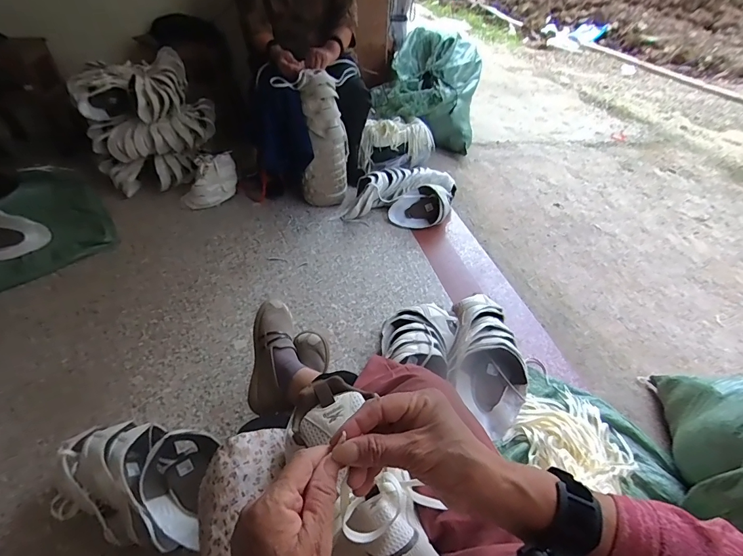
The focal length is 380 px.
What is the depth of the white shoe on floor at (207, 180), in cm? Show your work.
Opposite edges: (208, 154), (208, 208)
True size ~ 21.1 cm
Apparent size = 208 - 154 = 54 px
Depth = focal length * true size / apparent size = 380 * 21.1 / 54 = 148.5 cm
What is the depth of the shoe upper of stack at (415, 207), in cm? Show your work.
Opposite edges: (387, 218), (452, 196)
True size ~ 25.3 cm
Apparent size = sqrt((452 - 387)**2 + (218 - 196)**2) = 69 px
Depth = focal length * true size / apparent size = 380 * 25.3 / 69 = 139.3 cm
